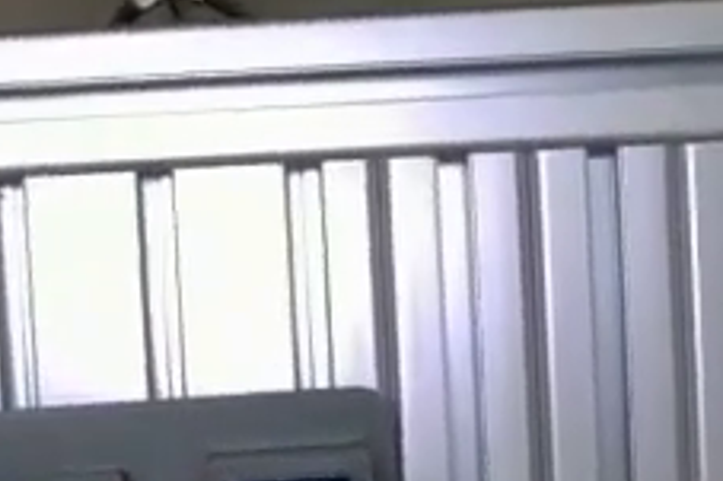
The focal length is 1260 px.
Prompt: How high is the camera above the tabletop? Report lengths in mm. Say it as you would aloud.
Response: Three hundred thirty-four millimetres.

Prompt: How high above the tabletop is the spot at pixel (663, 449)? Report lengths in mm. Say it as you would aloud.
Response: Zero millimetres.

